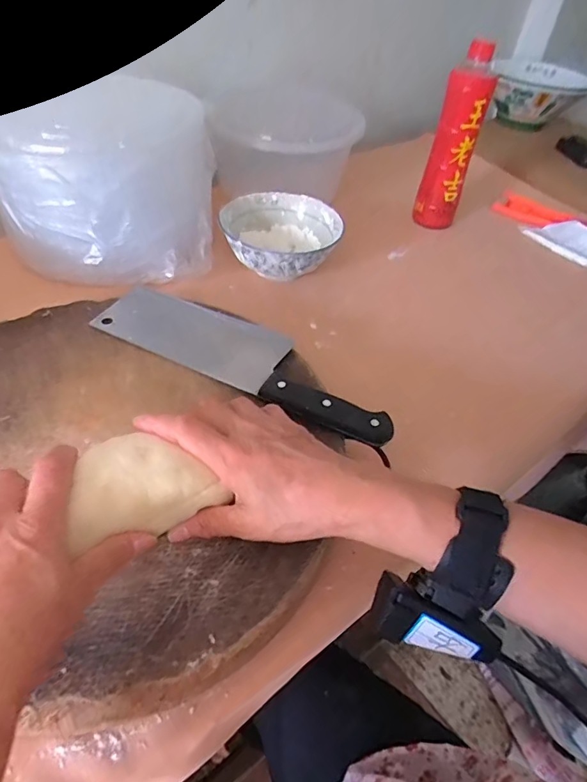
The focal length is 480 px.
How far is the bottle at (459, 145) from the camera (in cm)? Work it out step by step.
Edge pixels: (485, 39), (428, 228)
Actual size ≈ 27.3 cm
Size in pixels = sqrt((485 - 428)^2 + (228 - 39)^2) = 197 px
Distance = focal length * actual size / size in pixels = 480 * 27.3 / 197 = 66.5 cm
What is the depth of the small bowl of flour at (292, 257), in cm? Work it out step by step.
Edge pixels: (221, 229), (344, 229)
Actual size ≈ 15.4 cm
Size in pixels = 344 - 221 = 123 px
Distance = focal length * actual size / size in pixels = 480 * 15.4 / 123 = 60.1 cm
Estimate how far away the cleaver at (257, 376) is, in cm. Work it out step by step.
Edge pixels: (113, 301), (393, 428)
Actual size ≈ 27.6 cm
Size in pixels = sqrt((393 - 113)^2 + (428 - 301)^2) = 307 px
Distance = focal length * actual size / size in pixels = 480 * 27.6 / 307 = 43.2 cm
